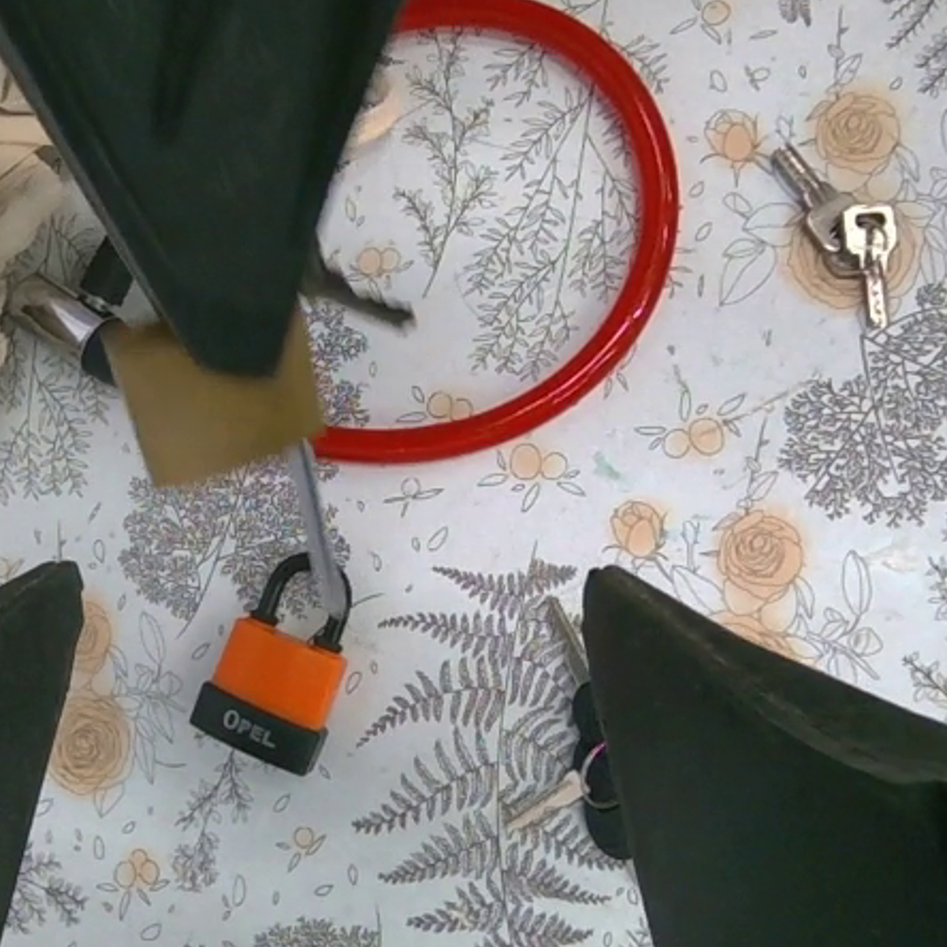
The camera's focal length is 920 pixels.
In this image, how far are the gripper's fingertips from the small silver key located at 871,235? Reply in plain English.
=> Distance from the fingertips to the small silver key located at 871,235: 24.7cm.
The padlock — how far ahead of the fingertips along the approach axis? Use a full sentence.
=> The forward offset of the padlock from the gripper's fingertips along the tool axis is 6.0cm.
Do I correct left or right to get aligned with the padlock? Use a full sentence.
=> The side of the gripper that the padlock is on is the left.
